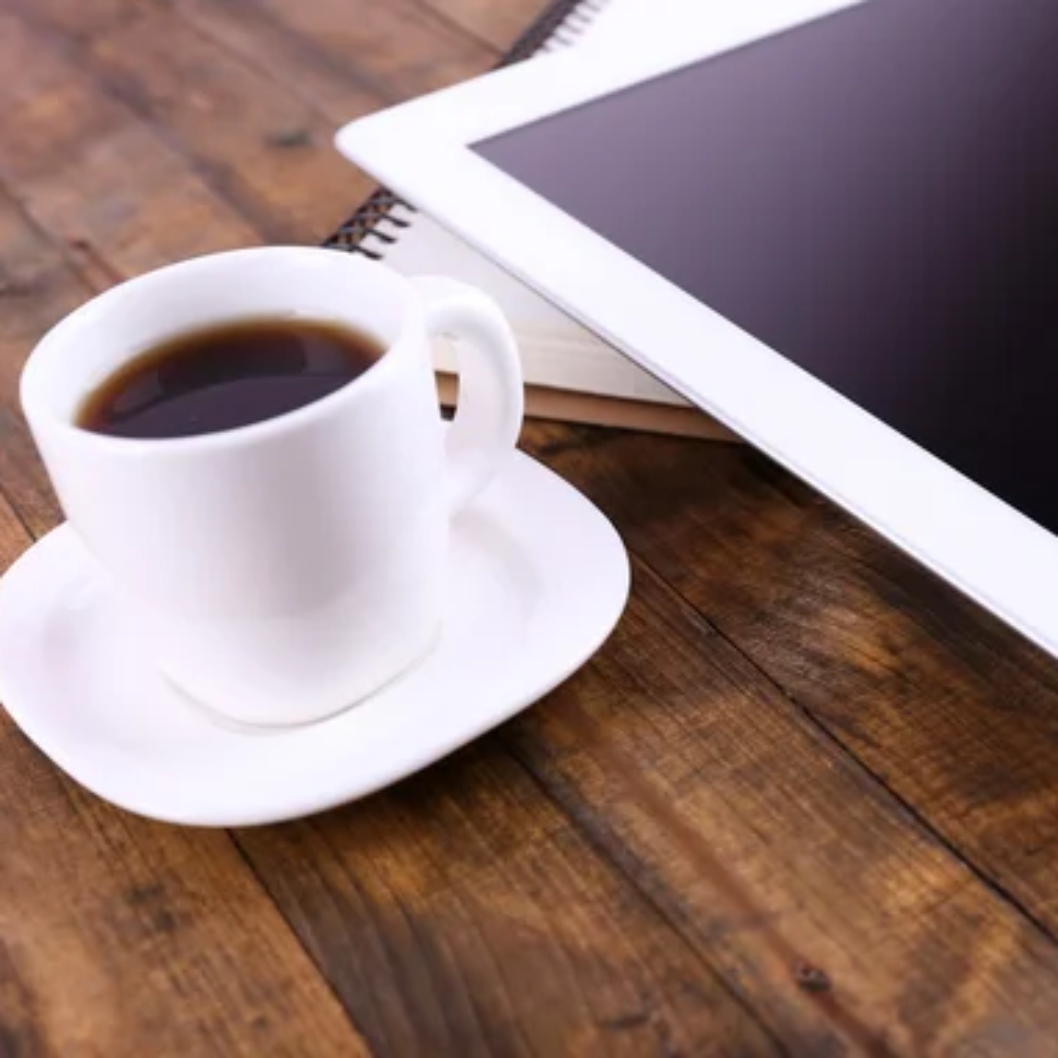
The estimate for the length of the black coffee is 0.061 metres.
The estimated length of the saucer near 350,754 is 0.127 metres.
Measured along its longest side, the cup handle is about 0.044 metres.
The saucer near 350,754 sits 0.524 metres from the camera.
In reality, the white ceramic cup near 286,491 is 0.090 metres wide.
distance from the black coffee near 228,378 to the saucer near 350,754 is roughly 0.080 metres
